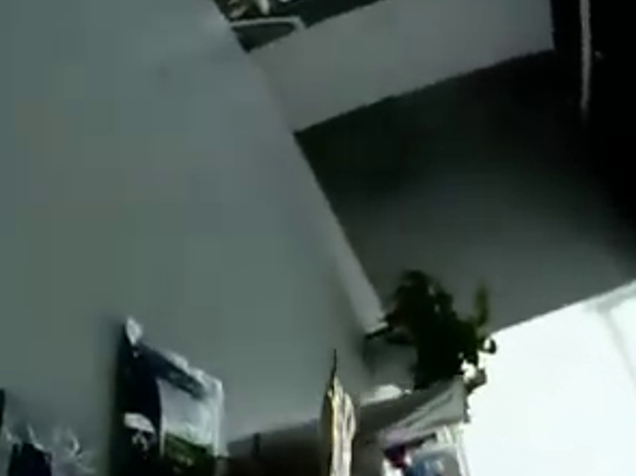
Can you tell how far the spot at pixel (537, 205) is from the camera (metres)? Answer: Roughly 2.99 m.
0.35 m — is the spot at pixel (108, 395) closer than that to the camera? Answer: Yep.
What's the depth to the spot at pixel (458, 128) (metres)? Answer: Roughly 3.60 m.
